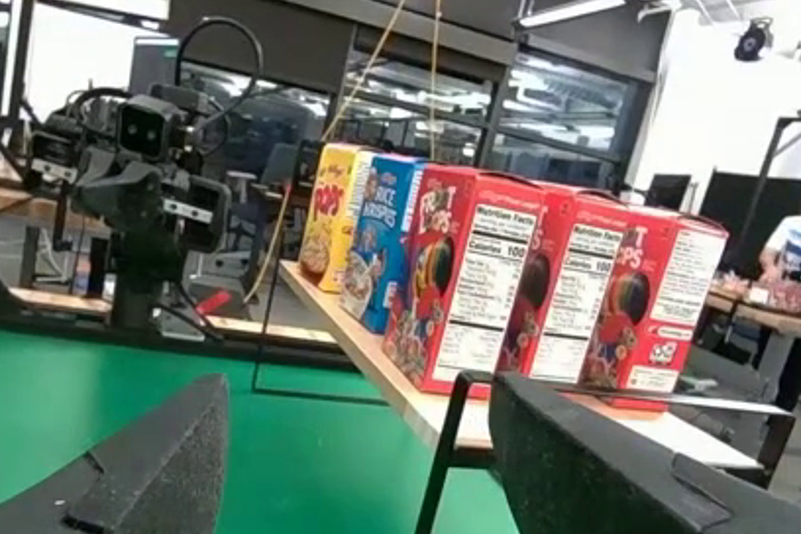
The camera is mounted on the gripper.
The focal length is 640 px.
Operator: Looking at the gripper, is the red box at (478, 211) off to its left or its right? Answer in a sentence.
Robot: To line up with the red box at (478, 211), the gripper must shift right.
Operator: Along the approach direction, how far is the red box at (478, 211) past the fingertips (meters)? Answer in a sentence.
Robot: The remaining forward travel before the fingers are even with the red box at (478, 211) is 0.229 m.
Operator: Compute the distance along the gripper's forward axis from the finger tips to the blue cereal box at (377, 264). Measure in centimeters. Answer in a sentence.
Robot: To be level with the blue cereal box at (377, 264), the gripper must still advance 35.4 cm.
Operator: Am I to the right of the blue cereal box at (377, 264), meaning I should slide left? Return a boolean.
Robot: False
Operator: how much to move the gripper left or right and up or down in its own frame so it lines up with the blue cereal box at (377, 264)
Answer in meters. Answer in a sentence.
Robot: The sideways and vertical offset from the gripper's axis to the blue cereal box at (377, 264) is 0.037 m right and 0.086 m down.
